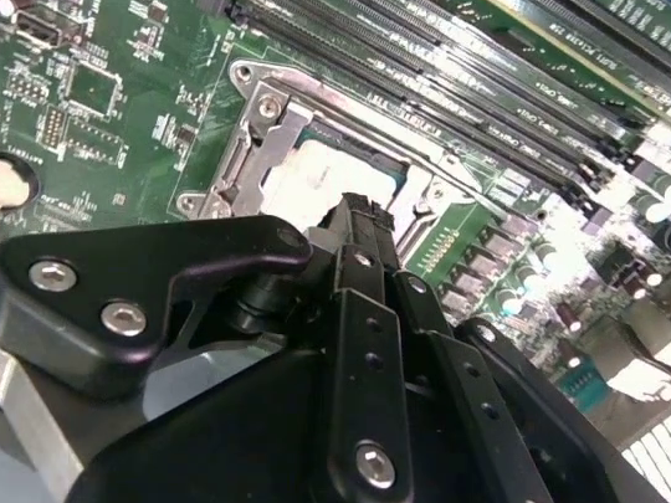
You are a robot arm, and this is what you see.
What's the depth to pixel <451, 475>?
A: 16.1 centimetres
B: 7.5 centimetres
B: 7.5 centimetres
pixel <5, 451> or pixel <566, 339> nearer to camera
A: pixel <566, 339>
B: pixel <5, 451>
B: pixel <5, 451>
What's nearer the camera in this picture, pixel <62, 104> or pixel <213, 280>?
A: pixel <62, 104>
B: pixel <213, 280>
B: pixel <213, 280>
How much distance separates the camera from pixel <472, 244>?
A: 20.4 centimetres
B: 80.6 centimetres
C: 10.3 centimetres
D: 40.5 centimetres
A: 20.4 centimetres
For this image, determine the depth of pixel <47, 154>.
A: 34.7 centimetres
B: 18.3 centimetres
C: 5.1 centimetres
D: 9.6 centimetres
B: 18.3 centimetres
Estimate the real-world distance between pixel <5, 451> and pixel <47, 154>.
A: 26.6 centimetres
B: 7.3 centimetres
C: 13.9 centimetres
D: 3.8 centimetres
C: 13.9 centimetres
